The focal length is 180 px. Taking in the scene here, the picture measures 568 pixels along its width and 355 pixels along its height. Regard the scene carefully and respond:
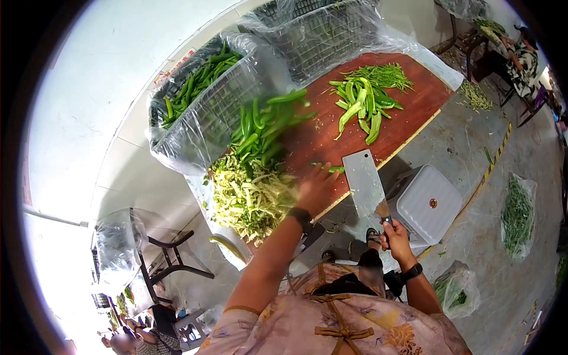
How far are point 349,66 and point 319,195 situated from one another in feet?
1.735

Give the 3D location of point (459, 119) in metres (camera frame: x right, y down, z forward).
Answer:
(1.443, -0.624, 1.082)

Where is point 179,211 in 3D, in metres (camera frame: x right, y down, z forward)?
(-1.100, 0.219, 1.389)

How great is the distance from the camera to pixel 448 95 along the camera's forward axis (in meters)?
0.464

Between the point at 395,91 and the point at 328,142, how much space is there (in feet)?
1.096

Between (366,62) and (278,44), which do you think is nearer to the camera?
(278,44)

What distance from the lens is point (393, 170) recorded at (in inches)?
44.58

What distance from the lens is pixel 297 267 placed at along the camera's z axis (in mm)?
1169

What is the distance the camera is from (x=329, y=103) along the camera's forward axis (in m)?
0.569

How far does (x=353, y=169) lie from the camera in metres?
0.498

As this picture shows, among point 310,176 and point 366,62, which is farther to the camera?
point 366,62

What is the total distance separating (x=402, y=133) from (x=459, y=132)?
1247 millimetres

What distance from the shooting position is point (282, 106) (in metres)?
0.589

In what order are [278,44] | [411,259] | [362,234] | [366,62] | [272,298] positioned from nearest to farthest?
[272,298] → [411,259] → [278,44] → [366,62] → [362,234]

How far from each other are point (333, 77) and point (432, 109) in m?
0.390

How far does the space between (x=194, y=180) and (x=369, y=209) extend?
66.3cm

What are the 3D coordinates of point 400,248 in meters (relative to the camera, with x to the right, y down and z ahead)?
(0.240, 0.144, 0.370)

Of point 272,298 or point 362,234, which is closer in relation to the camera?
point 272,298

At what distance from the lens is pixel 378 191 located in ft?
1.529

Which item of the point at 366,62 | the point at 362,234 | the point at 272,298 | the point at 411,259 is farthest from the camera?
the point at 362,234

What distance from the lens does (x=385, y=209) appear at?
1.454ft

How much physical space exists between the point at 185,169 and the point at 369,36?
2.789ft

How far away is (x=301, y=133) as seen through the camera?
57.1cm
